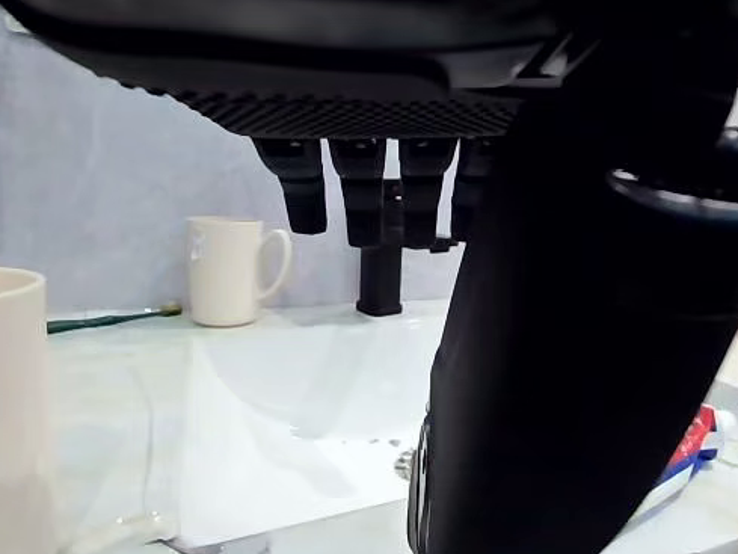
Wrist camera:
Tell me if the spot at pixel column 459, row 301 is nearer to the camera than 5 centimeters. No.
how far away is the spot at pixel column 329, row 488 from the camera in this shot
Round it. 25 centimeters.
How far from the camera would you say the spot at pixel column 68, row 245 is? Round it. The camera is 55 centimeters from the spot at pixel column 68, row 245.
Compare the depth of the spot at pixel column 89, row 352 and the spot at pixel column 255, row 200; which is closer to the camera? The spot at pixel column 89, row 352.
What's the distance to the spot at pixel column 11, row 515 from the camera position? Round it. The spot at pixel column 11, row 515 sits about 16 centimeters away.
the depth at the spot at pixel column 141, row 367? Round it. I'd estimate 44 centimeters.
